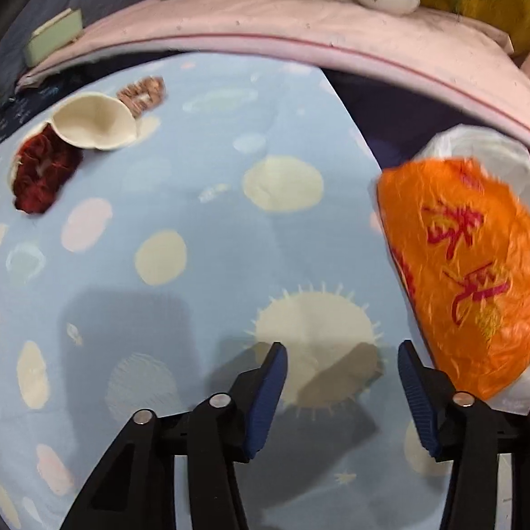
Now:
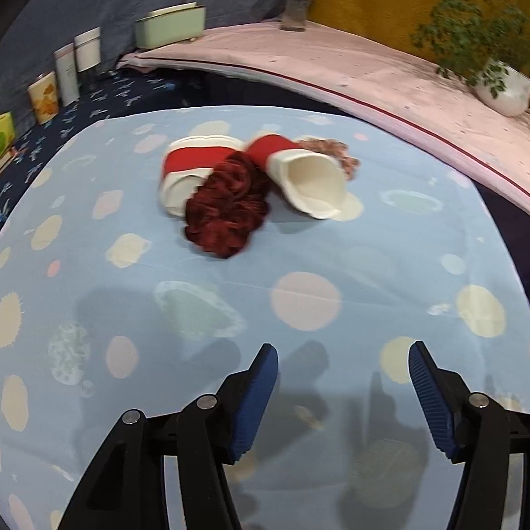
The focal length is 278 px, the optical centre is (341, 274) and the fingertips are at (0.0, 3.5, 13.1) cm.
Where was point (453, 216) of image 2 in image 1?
[268, 99]
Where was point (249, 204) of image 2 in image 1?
[57, 162]
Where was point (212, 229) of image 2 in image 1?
[29, 194]
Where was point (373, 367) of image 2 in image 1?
[128, 271]
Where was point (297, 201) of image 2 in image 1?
[81, 142]
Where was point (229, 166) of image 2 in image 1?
[33, 138]
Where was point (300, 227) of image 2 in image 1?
[100, 163]
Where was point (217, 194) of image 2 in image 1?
[26, 164]
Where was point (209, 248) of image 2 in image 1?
[29, 209]
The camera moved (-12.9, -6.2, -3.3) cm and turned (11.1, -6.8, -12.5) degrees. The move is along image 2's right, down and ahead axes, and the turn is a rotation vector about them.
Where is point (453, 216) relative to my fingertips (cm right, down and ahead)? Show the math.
In image 1: (268, 99)
Lens distortion: too large to triangulate
Depth ≈ 28.1 cm
Right of the camera ≈ 12.2 cm
Down from the camera ≈ -6.3 cm
Offset = (right, down, depth) - fingertips = (12.2, -6.3, 28.1) - (0.0, 3.5, 13.1) = (12.2, -9.8, 15.0) cm
Between the fingers? no
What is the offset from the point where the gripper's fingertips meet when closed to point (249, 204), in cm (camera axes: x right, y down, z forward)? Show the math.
In image 1: (57, 162)
Lens distortion: too large to triangulate
Depth ≈ 20.3 cm
Right of the camera ≈ -7.2 cm
Down from the camera ≈ -5.4 cm
Offset = (right, down, depth) - fingertips = (-7.2, -5.4, 20.3) - (0.0, 3.5, 13.1) = (-7.2, -8.9, 7.2) cm
Between the fingers? no
